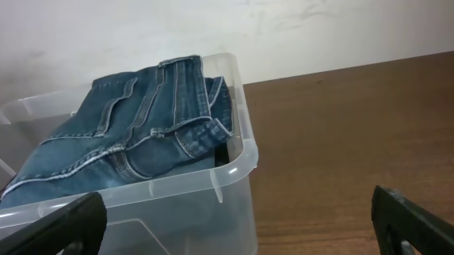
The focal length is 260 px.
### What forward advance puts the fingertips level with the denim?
The along-axis distance from the fingertips to the denim works out to 0.152 metres.

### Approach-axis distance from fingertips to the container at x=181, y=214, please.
The along-axis distance from the fingertips to the container works out to 0.092 metres.

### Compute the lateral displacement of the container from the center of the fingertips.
Measured left/right from the fingertips, the container sits 0.041 metres to the left.

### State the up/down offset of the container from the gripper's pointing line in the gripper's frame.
In the gripper's frame, the container sits relative to its pointing line, up or down, at 0.101 metres down.

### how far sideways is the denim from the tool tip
With respect to the gripper tips, the lateral displacement of the denim is 0.080 metres to the left.

